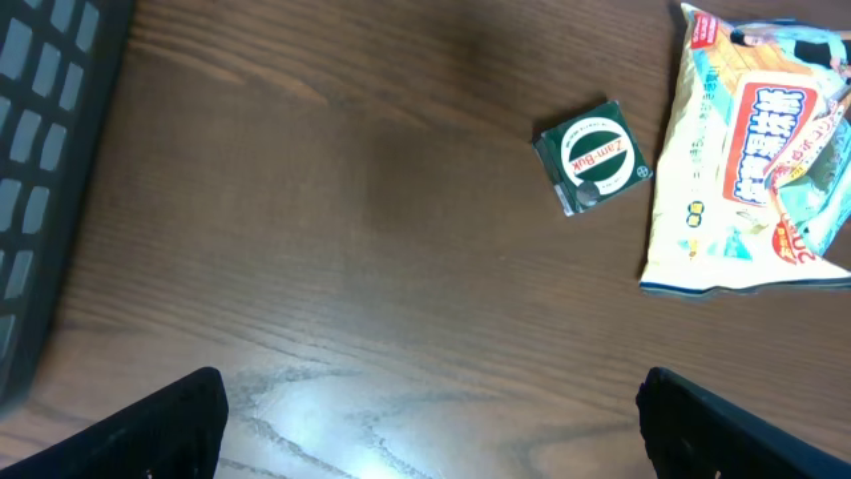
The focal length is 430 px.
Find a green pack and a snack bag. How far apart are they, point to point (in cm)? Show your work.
Green pack: at (592, 159), depth: about 30.4 cm
Snack bag: at (751, 206), depth: about 29.6 cm
Gap in the image plane: about 11.4 cm
Depth gap = 30.4 - 29.6 = 0.8 cm
Total distance = sqrt(gap in the image plane^2 + depth gap^2) = sqrt(11.4^2 + 0.8^2) = 11.4 cm
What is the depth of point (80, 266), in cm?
28.0
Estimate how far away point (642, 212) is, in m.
0.334
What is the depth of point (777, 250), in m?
0.298
